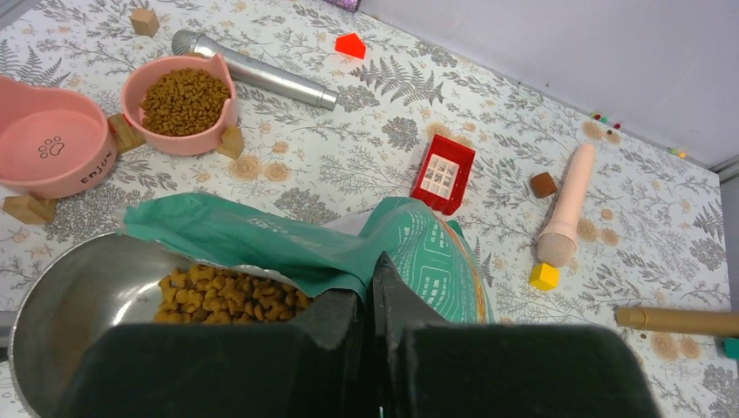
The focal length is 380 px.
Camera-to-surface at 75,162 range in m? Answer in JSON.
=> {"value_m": 0.420}
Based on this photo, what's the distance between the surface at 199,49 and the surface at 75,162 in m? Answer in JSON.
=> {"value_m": 0.209}
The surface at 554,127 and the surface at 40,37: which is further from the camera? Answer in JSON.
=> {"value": "surface at 554,127"}
